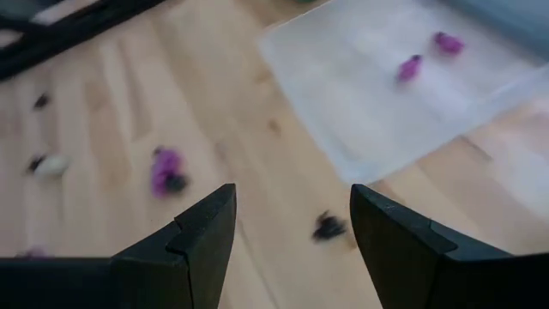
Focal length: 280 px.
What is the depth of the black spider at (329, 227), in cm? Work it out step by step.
Physical size: about 2.4 cm
Opposite edges: (322, 239), (336, 217)
Apparent size = sqrt((336 - 322)^2 + (239 - 217)^2) = 26 px
Distance = focal length * physical size / apparent size = 280 * 2.4 / 26 = 25.8 cm
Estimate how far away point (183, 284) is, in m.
0.056
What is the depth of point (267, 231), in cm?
26.0
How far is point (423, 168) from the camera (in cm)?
25.9
